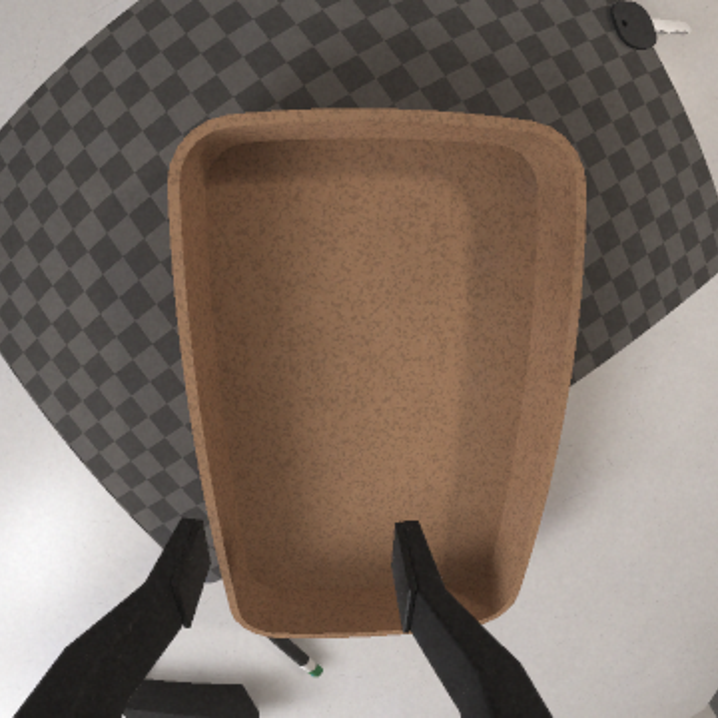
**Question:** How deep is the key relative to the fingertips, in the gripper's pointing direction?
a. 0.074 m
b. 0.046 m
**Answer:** a

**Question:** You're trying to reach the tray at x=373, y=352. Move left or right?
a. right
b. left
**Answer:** a

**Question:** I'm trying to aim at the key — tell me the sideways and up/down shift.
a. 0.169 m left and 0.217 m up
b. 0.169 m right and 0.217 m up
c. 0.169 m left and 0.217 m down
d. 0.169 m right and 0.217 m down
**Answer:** b

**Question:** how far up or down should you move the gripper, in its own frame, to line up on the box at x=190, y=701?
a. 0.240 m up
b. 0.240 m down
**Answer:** b

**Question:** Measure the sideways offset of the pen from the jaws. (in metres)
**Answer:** 0.012 m left

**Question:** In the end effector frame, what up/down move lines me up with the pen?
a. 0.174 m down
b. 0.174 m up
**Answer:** a

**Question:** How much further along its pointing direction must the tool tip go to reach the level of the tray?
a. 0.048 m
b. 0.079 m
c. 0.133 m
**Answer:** b

